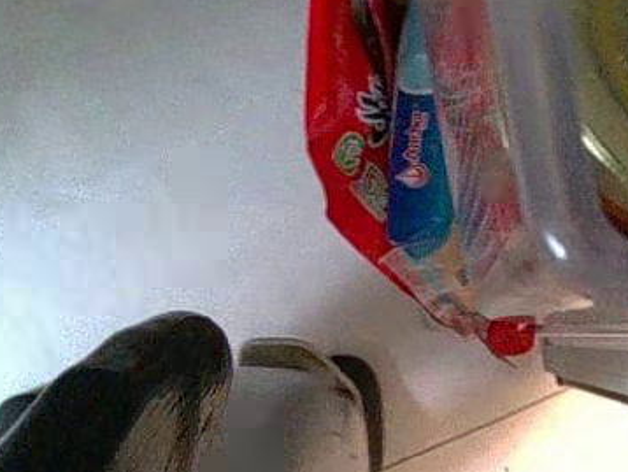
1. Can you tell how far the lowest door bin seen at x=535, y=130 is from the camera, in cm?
Estimated at 6.6 cm.
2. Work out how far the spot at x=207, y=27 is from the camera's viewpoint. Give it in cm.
The camera is 67.7 cm from the spot at x=207, y=27.
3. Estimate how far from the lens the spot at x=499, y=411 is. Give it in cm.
I'd estimate 60.7 cm.
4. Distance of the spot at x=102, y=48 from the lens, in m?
0.688 m or so.
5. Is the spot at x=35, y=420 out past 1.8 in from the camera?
Yes
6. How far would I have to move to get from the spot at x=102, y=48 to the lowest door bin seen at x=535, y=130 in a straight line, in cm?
They're about 67.6 cm apart.
